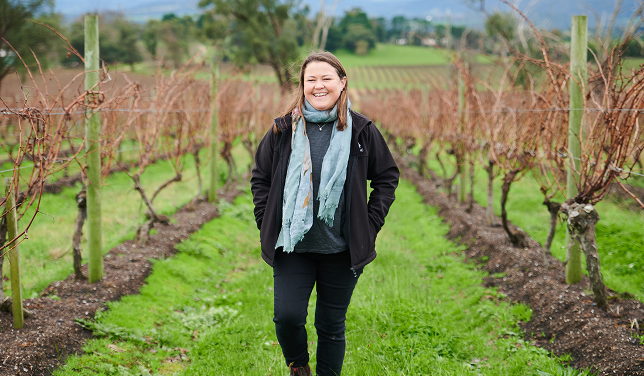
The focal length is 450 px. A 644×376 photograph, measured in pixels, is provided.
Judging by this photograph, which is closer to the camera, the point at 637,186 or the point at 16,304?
the point at 16,304

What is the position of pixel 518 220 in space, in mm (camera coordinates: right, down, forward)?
(2927, 479, 6688)

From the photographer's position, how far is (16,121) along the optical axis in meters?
11.1

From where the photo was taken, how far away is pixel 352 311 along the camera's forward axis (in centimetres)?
376

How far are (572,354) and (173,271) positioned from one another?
141 inches

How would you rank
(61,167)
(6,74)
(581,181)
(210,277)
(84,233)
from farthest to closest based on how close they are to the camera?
(6,74)
(84,233)
(210,277)
(581,181)
(61,167)

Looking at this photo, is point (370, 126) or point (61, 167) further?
point (61, 167)

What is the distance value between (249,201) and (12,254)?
623cm

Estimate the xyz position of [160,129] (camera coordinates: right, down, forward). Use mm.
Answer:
(-1925, -693, 5325)

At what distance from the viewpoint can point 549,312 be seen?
3500 millimetres

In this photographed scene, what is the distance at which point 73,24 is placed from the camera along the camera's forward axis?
18.9 m

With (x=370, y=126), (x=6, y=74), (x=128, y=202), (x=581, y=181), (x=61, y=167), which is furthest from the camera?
(x=6, y=74)

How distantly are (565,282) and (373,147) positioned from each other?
2.67 m

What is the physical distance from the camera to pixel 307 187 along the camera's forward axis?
2124 mm

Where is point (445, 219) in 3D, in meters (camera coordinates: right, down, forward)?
(2.00, 0.50, 7.31)

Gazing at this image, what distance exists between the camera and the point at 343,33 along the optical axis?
7570 cm

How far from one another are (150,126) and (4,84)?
47.8 ft

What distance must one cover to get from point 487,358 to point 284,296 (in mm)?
1856

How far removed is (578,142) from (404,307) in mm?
2019

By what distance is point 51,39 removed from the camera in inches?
623

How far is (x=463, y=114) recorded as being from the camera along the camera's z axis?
25.1 feet

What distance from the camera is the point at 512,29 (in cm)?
2200

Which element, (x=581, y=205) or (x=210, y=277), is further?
(x=210, y=277)
